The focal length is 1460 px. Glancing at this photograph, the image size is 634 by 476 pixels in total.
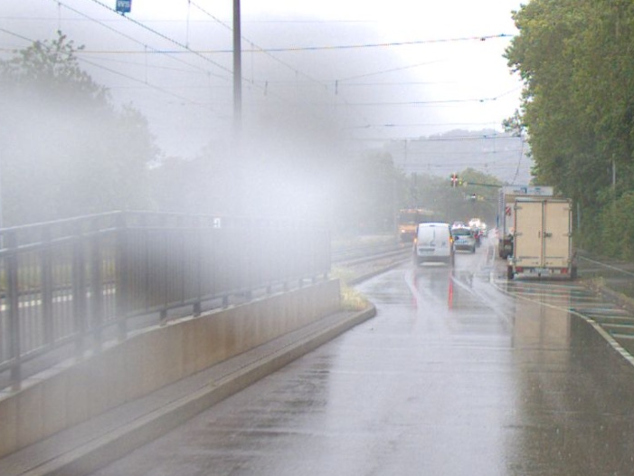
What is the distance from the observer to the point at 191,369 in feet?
46.0

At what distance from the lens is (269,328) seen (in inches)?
717

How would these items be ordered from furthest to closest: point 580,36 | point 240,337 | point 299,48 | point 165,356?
point 580,36, point 299,48, point 240,337, point 165,356

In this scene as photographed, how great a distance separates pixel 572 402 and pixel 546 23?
31.4 metres

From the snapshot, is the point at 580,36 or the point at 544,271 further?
the point at 580,36

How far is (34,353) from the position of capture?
33.6 feet

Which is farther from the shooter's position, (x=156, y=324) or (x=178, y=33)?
(x=178, y=33)

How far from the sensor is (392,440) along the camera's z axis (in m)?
10.7

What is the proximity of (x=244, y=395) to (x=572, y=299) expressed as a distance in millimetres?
34796

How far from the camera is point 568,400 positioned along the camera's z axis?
47.1m

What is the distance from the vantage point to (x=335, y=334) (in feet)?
68.6

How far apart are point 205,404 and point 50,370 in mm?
2372

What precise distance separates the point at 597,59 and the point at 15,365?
46822 millimetres

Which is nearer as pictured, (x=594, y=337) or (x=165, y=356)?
(x=165, y=356)

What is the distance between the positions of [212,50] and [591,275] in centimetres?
2045

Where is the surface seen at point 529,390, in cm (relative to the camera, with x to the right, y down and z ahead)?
(694, 476, 4752)

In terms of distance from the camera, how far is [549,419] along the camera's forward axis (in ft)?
155

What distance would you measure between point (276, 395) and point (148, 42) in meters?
17.1

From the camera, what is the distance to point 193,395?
488 inches

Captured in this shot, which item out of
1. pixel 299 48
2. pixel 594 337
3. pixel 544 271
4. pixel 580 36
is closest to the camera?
pixel 299 48

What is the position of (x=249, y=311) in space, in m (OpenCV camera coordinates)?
(-0.75, 0.80, 16.93)

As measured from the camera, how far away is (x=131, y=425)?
10.6 m

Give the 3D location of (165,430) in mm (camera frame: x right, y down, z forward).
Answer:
(-1105, 1351, 11018)
